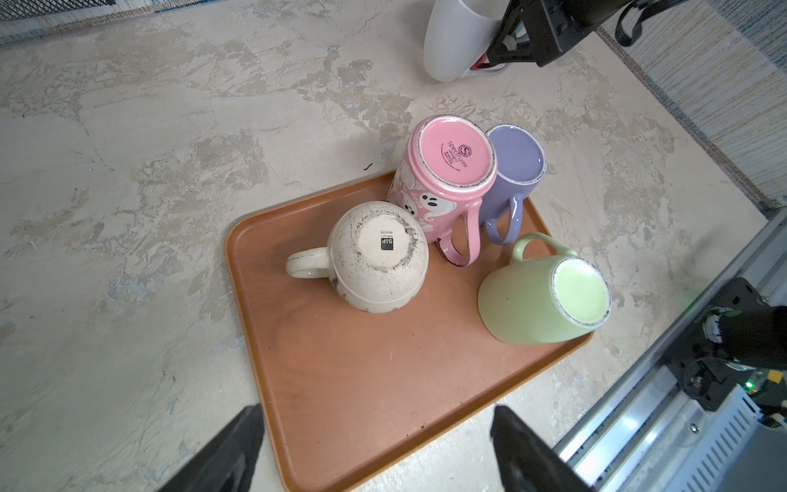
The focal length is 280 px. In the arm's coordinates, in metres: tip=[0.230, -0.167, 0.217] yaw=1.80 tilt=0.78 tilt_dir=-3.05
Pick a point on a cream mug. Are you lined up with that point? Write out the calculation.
Cream mug: at (379, 255)
Spot straight below the gripper: (349, 352)
Gap right in the image ≈ 0.020 m
Gap up in the image ≈ 0.076 m
Image right, in the arm's axes = (cos(yaw), sin(yaw)) = (cos(1.80), sin(1.80)) = (-0.227, 0.974)
Image up, in the arm's axes = (-sin(yaw), cos(yaw)) = (-0.974, -0.227)
Move = gap right × image right + gap up × image up = 0.020 × (-0.227, 0.974) + 0.076 × (-0.974, -0.227) = (-0.079, 0.002) m
New position = tip + move = (0.230, -0.167) + (-0.079, 0.002) = (0.151, -0.165) m
Length of the move = √((-0.079)² + 0.002²) = 0.079 m
Lined up (within 0.02 m)? 0.079 ≥ 0.02, so no
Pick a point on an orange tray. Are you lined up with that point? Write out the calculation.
Orange tray: at (340, 383)
Spot straight below the gripper: (349, 352)
Gap right in the image ≈ -0.008 m
Gap up in the image ≈ -0.028 m
Image right, in the arm's axes = (cos(yaw), sin(yaw)) = (cos(1.80), sin(1.80)) = (-0.227, 0.974)
Image up, in the arm's axes = (-sin(yaw), cos(yaw)) = (-0.974, -0.227)
Move = gap right × image right + gap up × image up = -0.008 × (-0.227, 0.974) + (-0.028) × (-0.974, -0.227) = (0.029, -0.001) m
New position = tip + move = (0.230, -0.167) + (0.029, -0.001) = (0.259, -0.168) m
Length of the move = √(0.029² + (-0.001)²) = 0.029 m
Lined up (within 0.02 m)? 0.029 ≥ 0.02, so no
